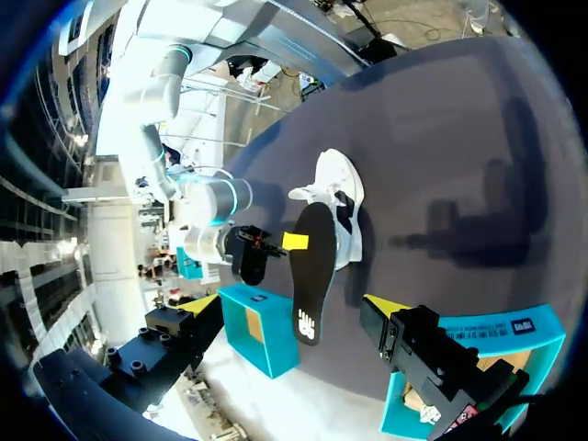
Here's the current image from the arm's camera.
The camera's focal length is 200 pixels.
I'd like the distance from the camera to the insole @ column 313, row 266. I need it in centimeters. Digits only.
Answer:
30
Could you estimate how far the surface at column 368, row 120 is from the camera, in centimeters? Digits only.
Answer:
41
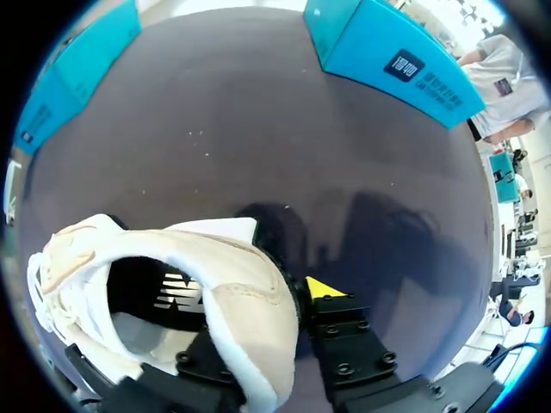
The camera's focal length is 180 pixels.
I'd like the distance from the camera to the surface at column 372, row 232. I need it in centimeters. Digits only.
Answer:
18
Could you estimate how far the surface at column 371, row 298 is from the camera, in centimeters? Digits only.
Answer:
17
